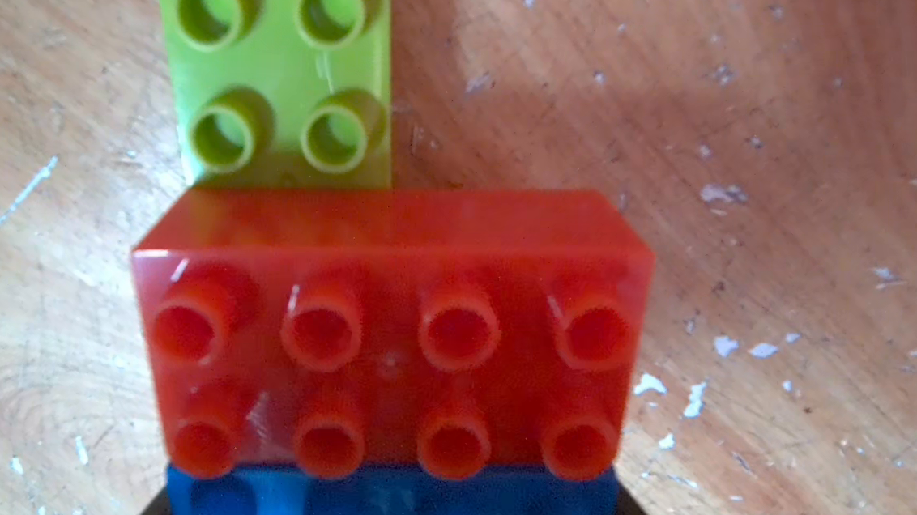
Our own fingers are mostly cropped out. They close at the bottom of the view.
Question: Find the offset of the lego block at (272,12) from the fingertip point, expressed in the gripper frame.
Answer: 0.018 meters to the left, 0.074 meters up and 0.018 meters forward

